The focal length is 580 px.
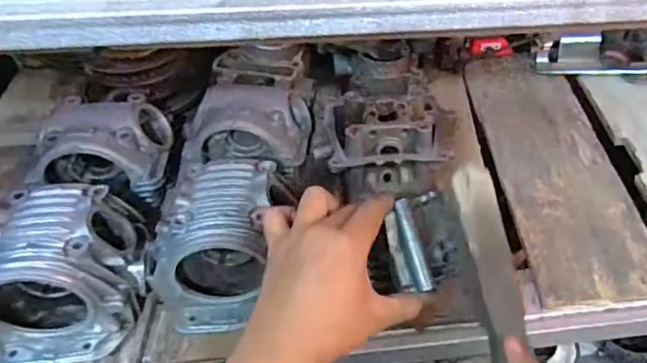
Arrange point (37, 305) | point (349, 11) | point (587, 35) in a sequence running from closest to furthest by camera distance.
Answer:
point (349, 11) < point (37, 305) < point (587, 35)

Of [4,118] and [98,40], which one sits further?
[4,118]

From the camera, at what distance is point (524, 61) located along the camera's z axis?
82.9 centimetres

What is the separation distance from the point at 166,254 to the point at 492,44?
55.2 centimetres

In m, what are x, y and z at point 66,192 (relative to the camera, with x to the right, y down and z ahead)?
(-0.223, 0.006, 0.580)

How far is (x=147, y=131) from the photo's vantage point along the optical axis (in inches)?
26.90

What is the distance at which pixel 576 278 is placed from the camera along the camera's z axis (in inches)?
22.27

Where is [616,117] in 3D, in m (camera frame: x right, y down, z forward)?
(0.396, -0.086, 0.719)

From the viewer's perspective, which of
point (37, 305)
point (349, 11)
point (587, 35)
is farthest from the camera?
point (587, 35)

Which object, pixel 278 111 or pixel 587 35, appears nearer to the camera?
pixel 278 111

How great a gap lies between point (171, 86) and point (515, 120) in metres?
0.44

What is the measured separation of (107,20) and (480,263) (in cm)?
28.2

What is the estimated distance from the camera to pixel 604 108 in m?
0.73

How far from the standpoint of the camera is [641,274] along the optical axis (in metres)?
0.56

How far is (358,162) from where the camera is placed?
2.051 ft

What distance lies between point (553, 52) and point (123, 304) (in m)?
0.64

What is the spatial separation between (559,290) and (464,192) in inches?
8.63

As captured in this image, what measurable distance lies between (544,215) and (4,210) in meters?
0.52

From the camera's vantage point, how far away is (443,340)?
21.84 inches

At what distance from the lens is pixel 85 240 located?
1.776 feet

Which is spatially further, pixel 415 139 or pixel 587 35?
pixel 587 35

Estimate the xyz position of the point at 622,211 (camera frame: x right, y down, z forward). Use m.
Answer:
(0.341, 0.036, 0.612)

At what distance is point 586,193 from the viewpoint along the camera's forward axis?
2.093 ft
